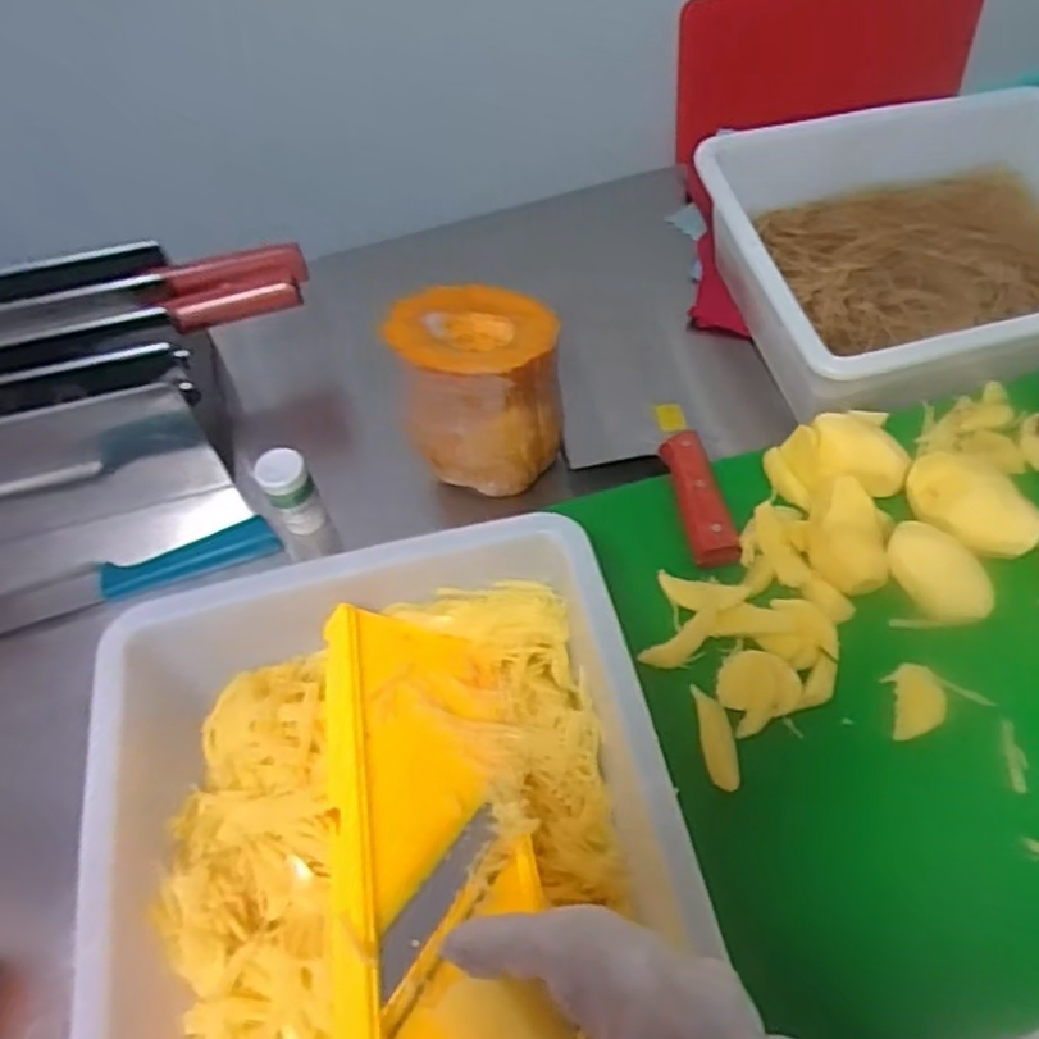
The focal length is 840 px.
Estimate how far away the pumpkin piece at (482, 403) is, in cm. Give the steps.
Endpoints: (476, 283), (476, 492)
Physical size ≈ 15.1 cm
Size in the image = 492 - 283 = 209 px
Depth = focal length · physical size / size in the image = 840 · 15.1 / 209 = 60.7 cm
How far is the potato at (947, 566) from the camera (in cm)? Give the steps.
Endpoints: (895, 526), (987, 617)
Physical size ≈ 8.9 cm
Size in the image = √((987 - 895)² + (617 - 526)²) = 129 px
Depth = focal length · physical size / size in the image = 840 · 8.9 / 129 = 58.0 cm
